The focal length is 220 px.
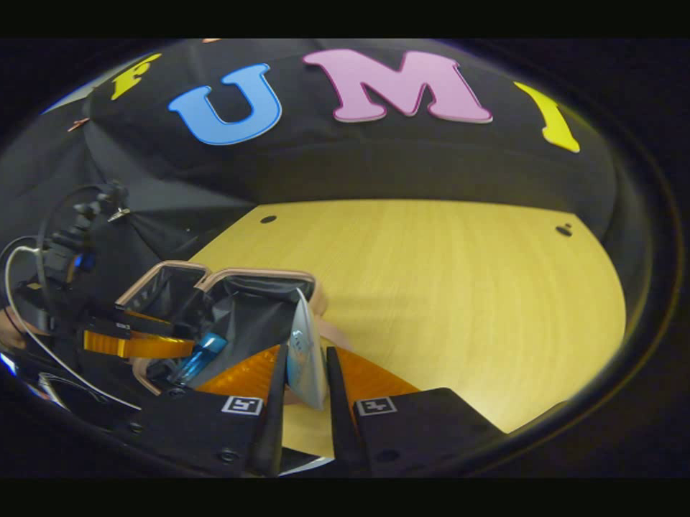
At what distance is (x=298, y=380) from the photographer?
9.8cm

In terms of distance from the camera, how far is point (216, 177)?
0.58 m

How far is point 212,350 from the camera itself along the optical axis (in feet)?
0.88

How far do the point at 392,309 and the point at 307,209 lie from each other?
462 millimetres

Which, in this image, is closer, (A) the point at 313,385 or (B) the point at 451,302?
(A) the point at 313,385

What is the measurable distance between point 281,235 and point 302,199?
0.21m

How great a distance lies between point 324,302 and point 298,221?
0.34 metres

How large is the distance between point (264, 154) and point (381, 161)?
33.3 centimetres

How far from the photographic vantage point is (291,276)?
0.33 metres

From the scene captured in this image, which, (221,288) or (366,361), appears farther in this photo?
(221,288)

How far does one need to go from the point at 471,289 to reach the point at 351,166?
461mm

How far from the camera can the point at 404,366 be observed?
241 mm

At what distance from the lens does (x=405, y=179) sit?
21.92 inches

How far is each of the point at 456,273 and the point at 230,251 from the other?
1.792ft

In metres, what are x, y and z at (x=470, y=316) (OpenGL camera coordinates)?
(0.207, -0.095, -0.287)

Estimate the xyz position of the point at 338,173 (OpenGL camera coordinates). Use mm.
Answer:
(-7, 279, -583)

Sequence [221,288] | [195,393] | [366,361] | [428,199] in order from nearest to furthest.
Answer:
[195,393], [366,361], [221,288], [428,199]

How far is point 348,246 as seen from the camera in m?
0.47

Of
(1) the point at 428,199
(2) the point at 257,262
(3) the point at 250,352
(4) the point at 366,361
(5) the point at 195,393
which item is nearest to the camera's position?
(5) the point at 195,393

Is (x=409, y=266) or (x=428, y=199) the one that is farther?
(x=428, y=199)

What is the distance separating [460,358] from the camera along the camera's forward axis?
232 mm

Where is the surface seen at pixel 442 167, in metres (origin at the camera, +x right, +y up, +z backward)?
(0.281, 0.283, -0.489)

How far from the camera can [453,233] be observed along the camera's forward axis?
0.47 metres
